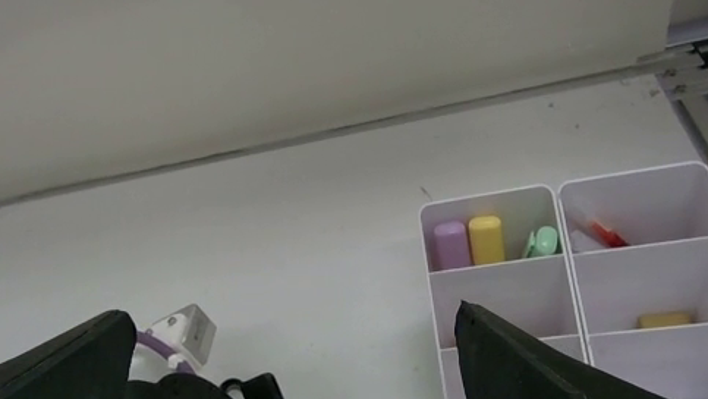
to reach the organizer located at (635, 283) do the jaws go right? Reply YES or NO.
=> YES
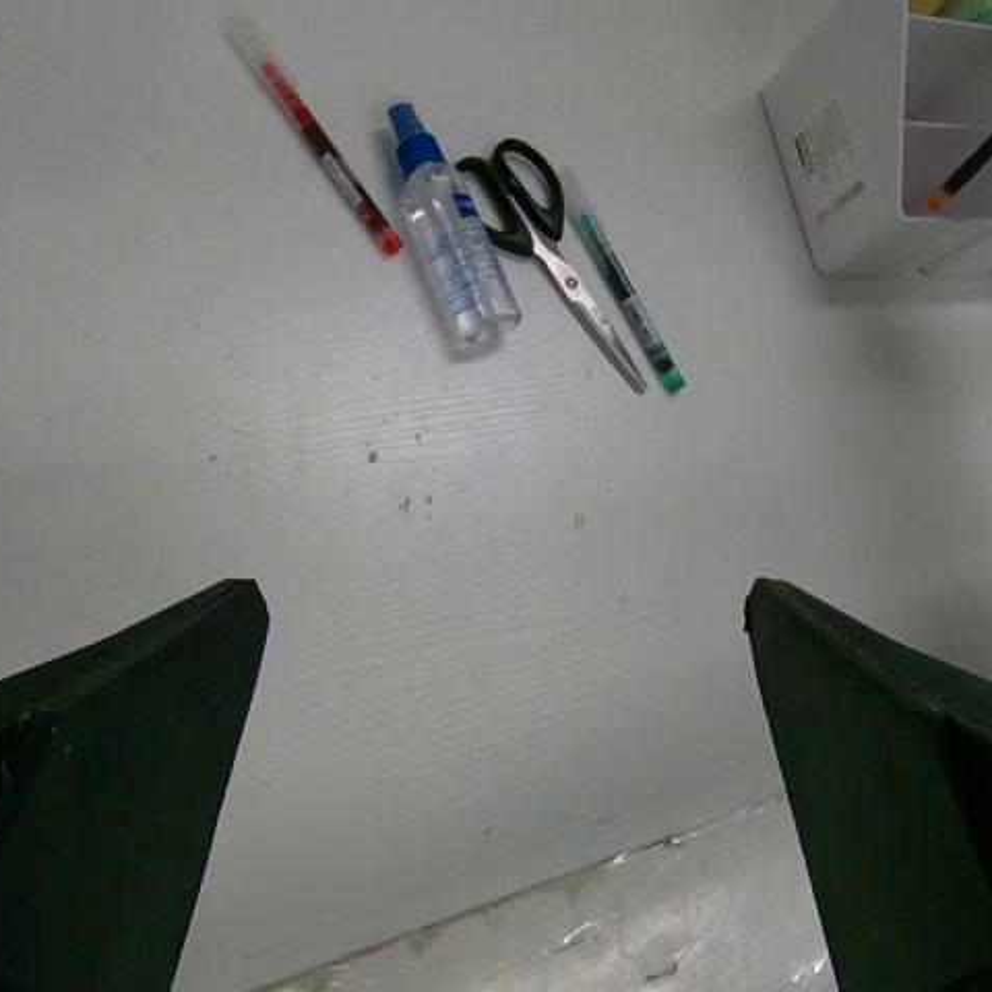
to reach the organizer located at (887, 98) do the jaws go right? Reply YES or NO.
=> YES
